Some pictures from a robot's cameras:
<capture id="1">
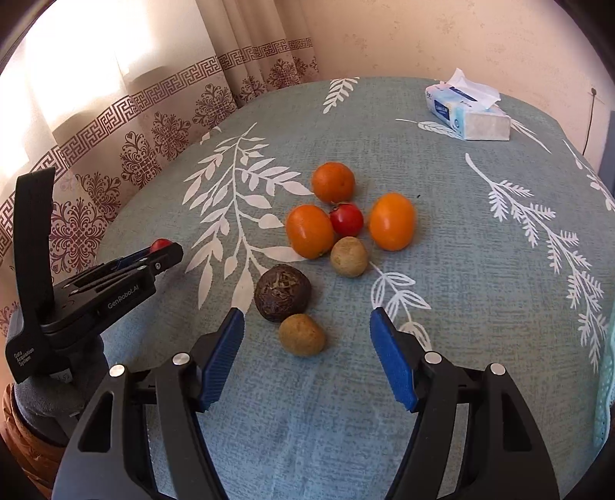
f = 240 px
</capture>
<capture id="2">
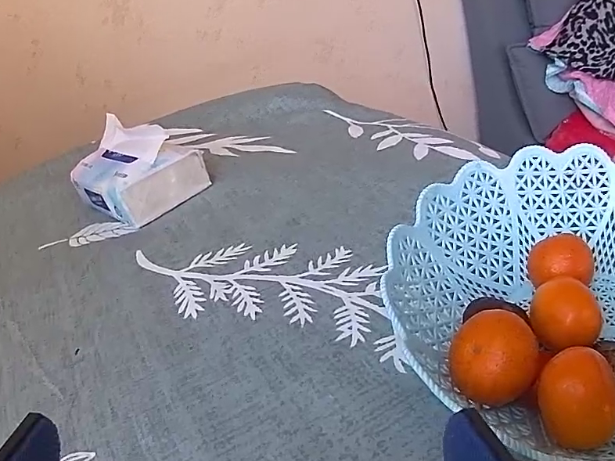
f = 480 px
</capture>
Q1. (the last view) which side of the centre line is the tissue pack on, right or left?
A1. left

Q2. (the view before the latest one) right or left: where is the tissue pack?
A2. right

